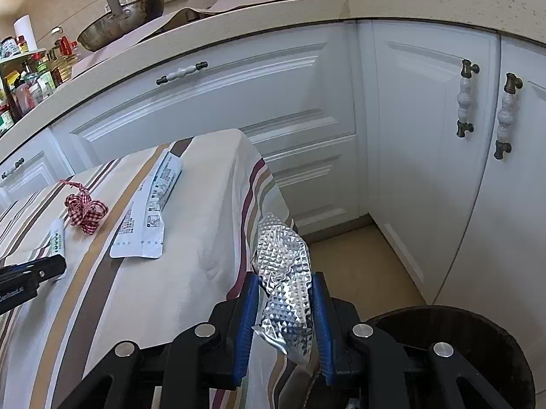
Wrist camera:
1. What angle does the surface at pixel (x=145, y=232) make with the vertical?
58°
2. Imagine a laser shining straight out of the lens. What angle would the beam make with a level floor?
37°
